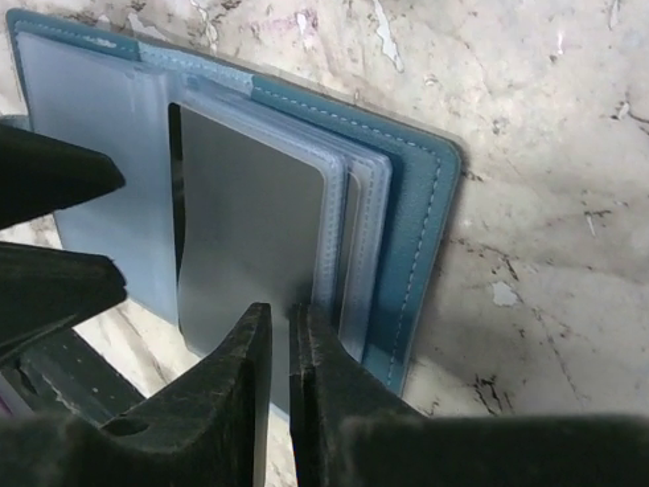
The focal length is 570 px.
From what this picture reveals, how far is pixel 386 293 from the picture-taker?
0.141 meters

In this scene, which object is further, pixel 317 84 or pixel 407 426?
pixel 317 84

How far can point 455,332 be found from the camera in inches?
5.48

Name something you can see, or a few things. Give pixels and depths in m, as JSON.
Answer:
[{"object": "silvery-grey credit card", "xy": [257, 233], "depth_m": 0.153}]

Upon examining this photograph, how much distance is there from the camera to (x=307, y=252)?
143 millimetres

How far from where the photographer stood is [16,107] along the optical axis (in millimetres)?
252

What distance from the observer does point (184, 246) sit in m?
0.179

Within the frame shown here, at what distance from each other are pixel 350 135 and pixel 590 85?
52 mm

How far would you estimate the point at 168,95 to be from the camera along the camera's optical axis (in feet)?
0.512

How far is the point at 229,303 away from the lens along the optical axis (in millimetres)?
175

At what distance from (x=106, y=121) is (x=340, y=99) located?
0.273ft

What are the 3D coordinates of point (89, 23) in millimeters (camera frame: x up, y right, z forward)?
(74, -80, 191)

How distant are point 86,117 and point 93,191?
0.026m

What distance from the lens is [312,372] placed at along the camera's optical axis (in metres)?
0.096

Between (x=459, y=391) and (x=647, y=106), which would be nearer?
(x=647, y=106)

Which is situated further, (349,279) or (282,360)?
(282,360)

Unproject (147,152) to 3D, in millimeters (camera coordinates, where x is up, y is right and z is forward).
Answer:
(27, -53, 171)

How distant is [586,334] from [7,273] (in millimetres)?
129
